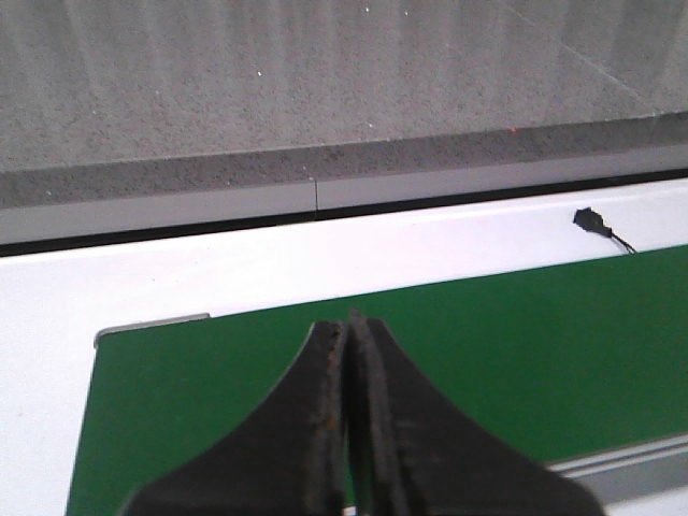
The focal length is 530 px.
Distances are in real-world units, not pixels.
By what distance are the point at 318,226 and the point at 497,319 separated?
25.1cm

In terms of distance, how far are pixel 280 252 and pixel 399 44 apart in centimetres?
37.2

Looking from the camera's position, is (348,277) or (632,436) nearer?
(632,436)

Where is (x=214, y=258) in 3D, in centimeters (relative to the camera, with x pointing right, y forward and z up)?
(-13.3, 53.7, -2.5)

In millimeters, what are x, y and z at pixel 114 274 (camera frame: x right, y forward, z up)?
(-225, 519, -40)

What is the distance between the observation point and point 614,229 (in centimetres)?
57.2

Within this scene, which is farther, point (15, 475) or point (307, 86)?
point (307, 86)

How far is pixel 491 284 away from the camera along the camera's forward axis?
1.336 feet

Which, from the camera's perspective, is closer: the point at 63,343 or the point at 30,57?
the point at 63,343

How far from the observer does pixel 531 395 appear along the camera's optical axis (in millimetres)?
332

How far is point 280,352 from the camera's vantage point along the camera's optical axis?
36.0 centimetres

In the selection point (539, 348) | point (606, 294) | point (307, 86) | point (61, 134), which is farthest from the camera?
point (307, 86)

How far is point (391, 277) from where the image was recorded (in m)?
0.515

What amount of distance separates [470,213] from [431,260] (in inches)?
3.81

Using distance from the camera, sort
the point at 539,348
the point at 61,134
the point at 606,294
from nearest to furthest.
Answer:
the point at 539,348
the point at 606,294
the point at 61,134

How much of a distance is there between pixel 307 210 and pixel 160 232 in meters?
0.159

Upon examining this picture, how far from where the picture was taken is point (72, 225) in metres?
0.541

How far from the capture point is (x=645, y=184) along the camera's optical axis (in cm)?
64.1

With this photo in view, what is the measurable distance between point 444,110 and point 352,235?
0.565 feet

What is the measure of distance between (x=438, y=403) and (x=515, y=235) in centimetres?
51.1

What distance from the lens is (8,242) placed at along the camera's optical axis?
21.30 inches

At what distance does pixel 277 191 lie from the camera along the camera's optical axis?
1.841ft

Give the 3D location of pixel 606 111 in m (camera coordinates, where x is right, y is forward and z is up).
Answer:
(0.284, 0.576, 0.133)
